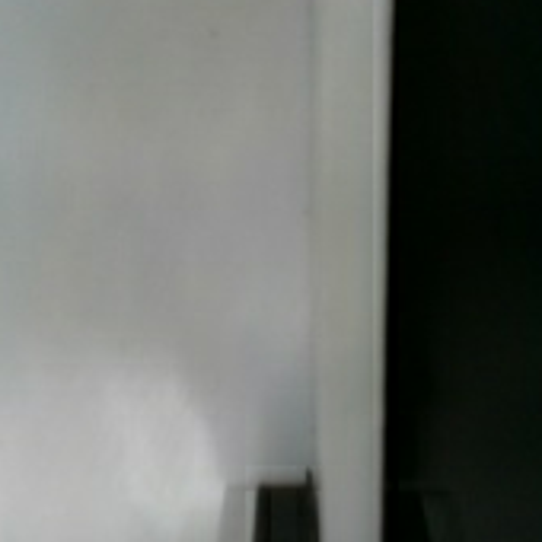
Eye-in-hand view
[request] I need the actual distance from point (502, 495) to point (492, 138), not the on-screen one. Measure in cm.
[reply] My estimate is 3.8cm.
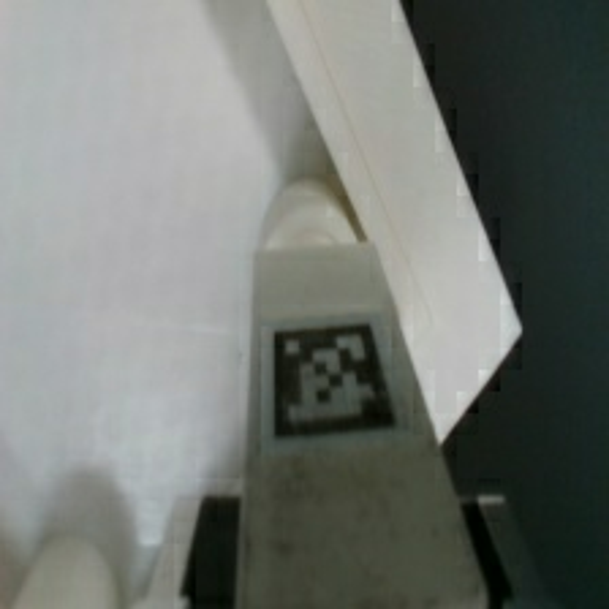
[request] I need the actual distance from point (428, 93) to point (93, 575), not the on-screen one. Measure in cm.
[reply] My estimate is 14.6cm.
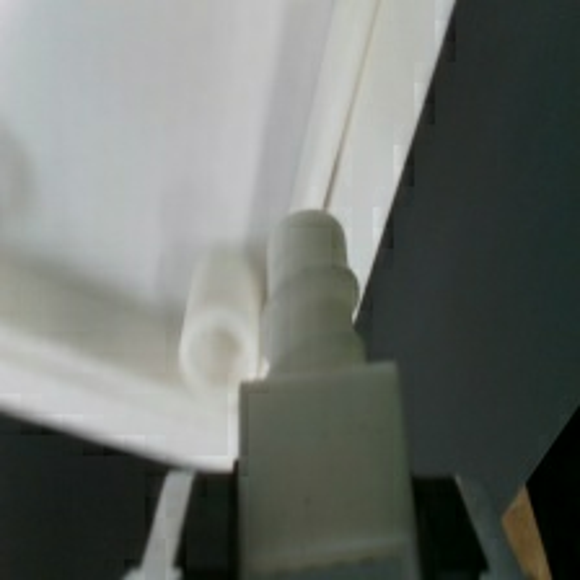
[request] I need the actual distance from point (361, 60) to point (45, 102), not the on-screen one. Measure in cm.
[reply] My estimate is 12.4cm.
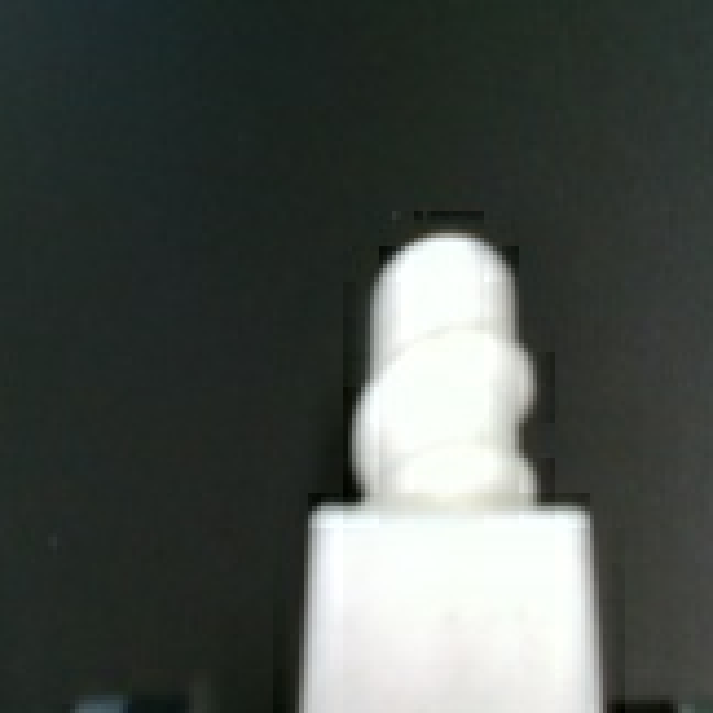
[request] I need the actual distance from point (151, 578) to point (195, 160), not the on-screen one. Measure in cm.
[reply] My estimate is 4.8cm.
